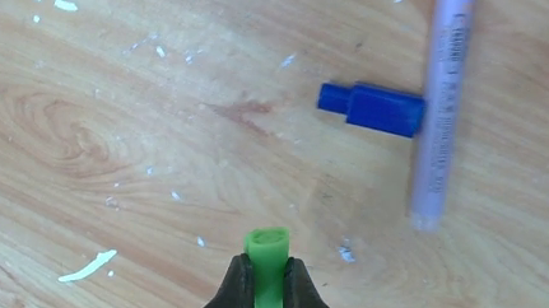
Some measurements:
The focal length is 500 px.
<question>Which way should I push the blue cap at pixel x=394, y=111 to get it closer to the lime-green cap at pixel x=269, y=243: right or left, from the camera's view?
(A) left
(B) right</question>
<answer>(A)</answer>
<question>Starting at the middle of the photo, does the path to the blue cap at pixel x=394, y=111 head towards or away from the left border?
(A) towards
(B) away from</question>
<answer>(B)</answer>
